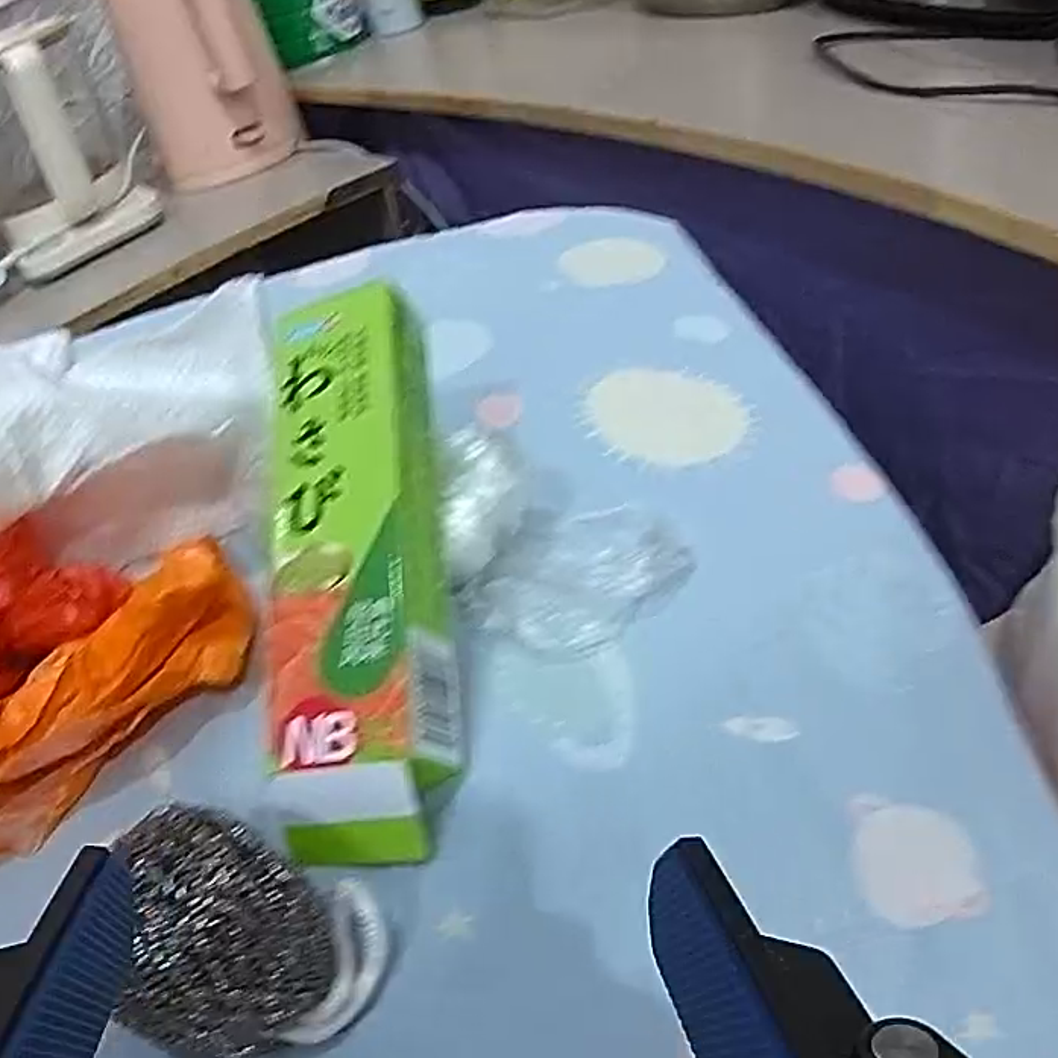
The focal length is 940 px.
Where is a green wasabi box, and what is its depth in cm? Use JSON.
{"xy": [365, 562], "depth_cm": 24.5}
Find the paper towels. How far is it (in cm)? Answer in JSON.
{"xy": [69, 406], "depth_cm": 28.8}
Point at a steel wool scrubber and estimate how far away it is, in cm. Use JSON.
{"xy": [220, 957], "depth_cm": 18.2}
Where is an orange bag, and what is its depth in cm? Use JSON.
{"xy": [52, 723], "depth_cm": 27.3}
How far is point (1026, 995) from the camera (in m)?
0.169
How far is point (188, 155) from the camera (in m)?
0.787
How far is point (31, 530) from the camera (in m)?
0.298
